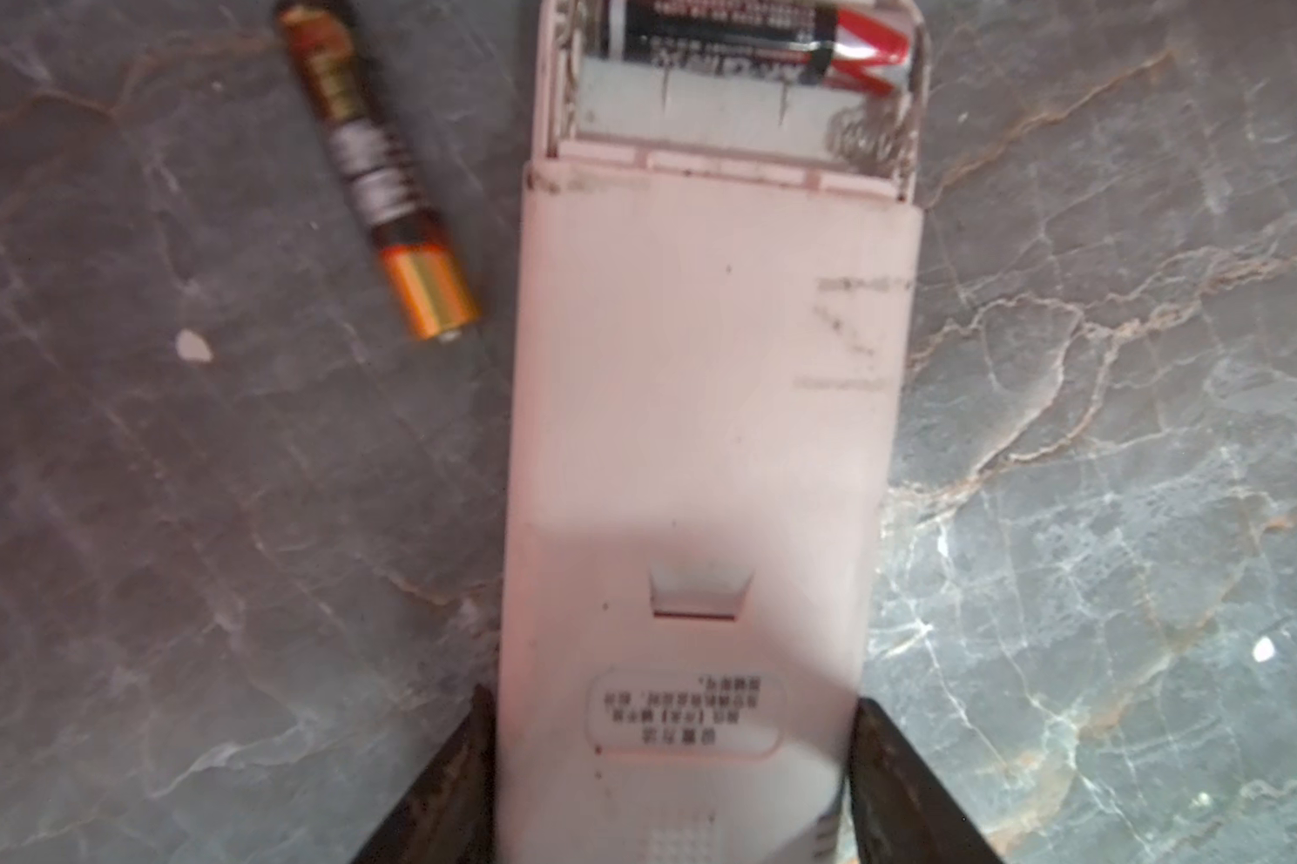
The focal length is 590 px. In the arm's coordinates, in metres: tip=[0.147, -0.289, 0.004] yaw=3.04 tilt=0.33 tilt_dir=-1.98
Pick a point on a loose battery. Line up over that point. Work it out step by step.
Loose battery: pixel (375, 161)
Where the gripper would land: (666, 740)
Error right in the picture ≈ -0.041 m
Error up in the picture ≈ 0.083 m
Picture right, in the arm's axes = (cos(yaw), sin(yaw)) = (cos(3.04), sin(3.04)) = (-0.995, 0.101)
Picture up, in the arm's axes = (-sin(yaw), cos(yaw)) = (-0.101, -0.995)
Move = error right · picture right + error up · picture up = -0.041 · (-0.995, 0.101) + 0.083 · (-0.101, -0.995) = (0.032, -0.087) m
Target = tip + move = (0.147, -0.289) + (0.032, -0.087) = (0.179, -0.376) m
Length of the move = √(0.032² + (-0.087)²) = 0.093 m
Already lined up (within 0.02 m)? 0.093 ≥ 0.02, so no
